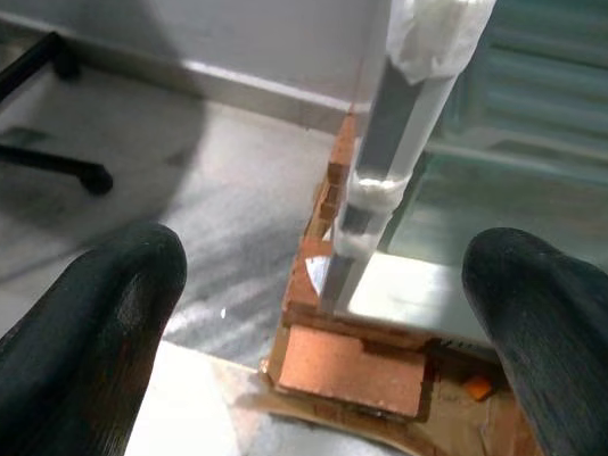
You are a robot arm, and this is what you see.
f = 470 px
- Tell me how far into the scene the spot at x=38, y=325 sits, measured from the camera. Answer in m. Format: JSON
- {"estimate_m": 0.061}
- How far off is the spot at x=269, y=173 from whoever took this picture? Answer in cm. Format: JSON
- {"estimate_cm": 88.4}
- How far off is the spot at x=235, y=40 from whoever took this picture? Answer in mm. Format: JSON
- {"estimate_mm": 799}
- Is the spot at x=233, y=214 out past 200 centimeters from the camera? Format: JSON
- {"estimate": false}
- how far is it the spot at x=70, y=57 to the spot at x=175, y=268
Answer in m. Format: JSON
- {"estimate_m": 1.017}
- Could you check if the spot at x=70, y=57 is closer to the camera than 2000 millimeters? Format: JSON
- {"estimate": true}
